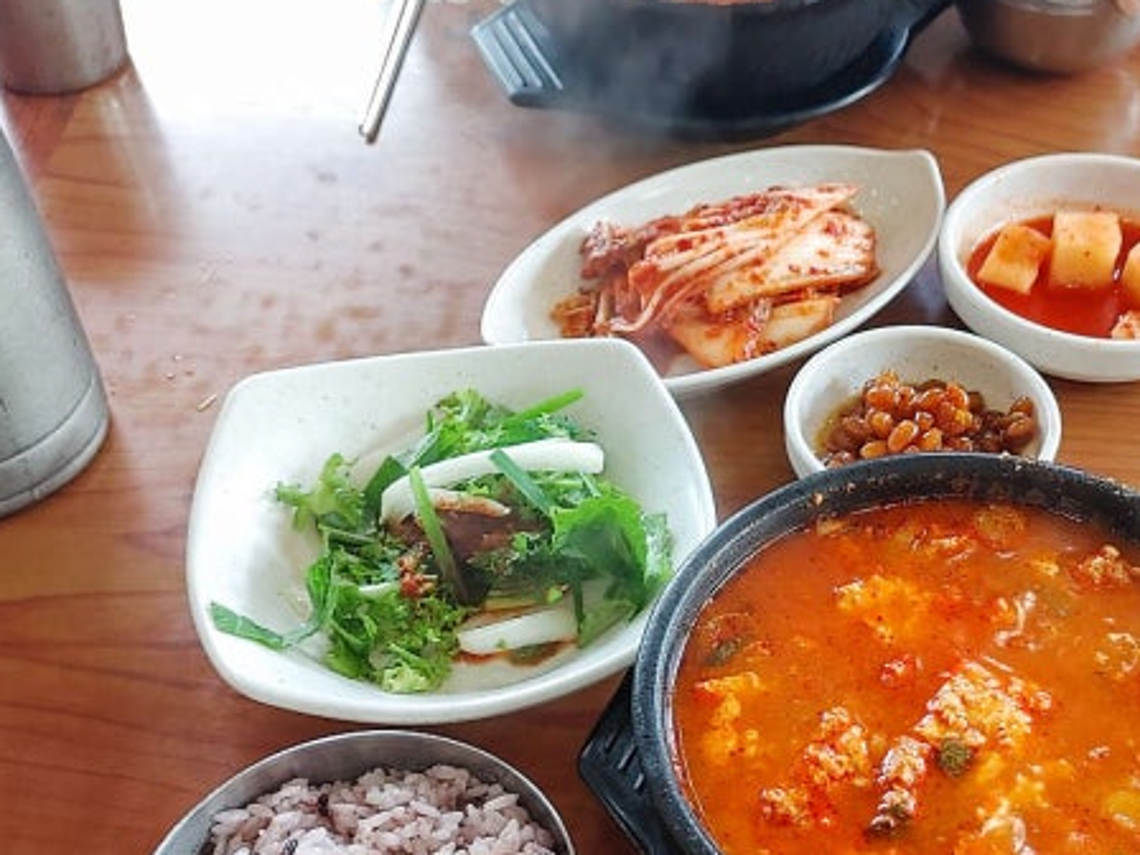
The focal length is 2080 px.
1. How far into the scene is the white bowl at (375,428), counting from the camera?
24in
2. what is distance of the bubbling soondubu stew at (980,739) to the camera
20in
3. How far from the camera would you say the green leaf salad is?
22in
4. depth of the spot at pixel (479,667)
22in
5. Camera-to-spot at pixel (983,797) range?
19in
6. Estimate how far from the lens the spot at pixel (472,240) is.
28in
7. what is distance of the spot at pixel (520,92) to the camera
29in
